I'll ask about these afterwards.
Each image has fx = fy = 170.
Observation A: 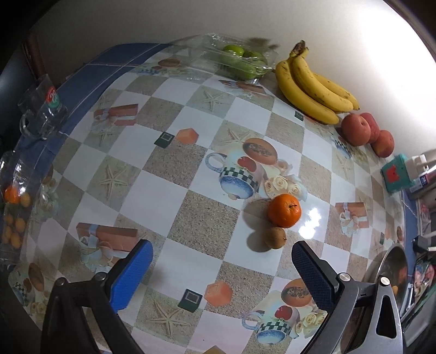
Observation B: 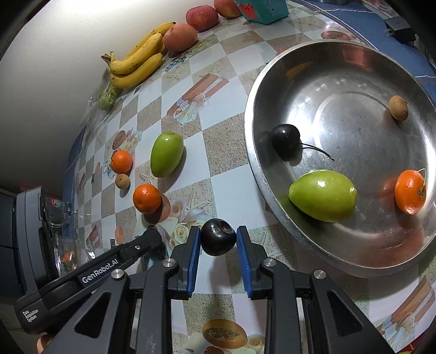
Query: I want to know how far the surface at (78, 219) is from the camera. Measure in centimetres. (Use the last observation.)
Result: 36.1 cm
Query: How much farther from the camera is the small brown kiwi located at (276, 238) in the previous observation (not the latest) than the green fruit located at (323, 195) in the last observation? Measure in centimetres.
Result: 7.5 cm
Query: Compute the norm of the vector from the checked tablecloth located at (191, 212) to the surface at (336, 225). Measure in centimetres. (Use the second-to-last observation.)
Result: 21.4 cm
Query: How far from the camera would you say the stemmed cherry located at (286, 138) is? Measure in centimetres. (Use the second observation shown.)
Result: 13.2 cm
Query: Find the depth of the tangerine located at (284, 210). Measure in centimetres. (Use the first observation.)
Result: 17.1 cm
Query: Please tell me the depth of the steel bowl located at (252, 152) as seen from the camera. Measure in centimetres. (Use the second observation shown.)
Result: 12.8 cm
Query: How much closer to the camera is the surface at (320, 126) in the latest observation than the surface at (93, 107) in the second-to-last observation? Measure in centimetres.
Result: 8.1 cm
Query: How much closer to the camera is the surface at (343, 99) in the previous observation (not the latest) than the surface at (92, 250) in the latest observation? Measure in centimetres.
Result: 5.1 cm
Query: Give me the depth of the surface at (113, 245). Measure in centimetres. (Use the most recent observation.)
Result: 23.9 cm
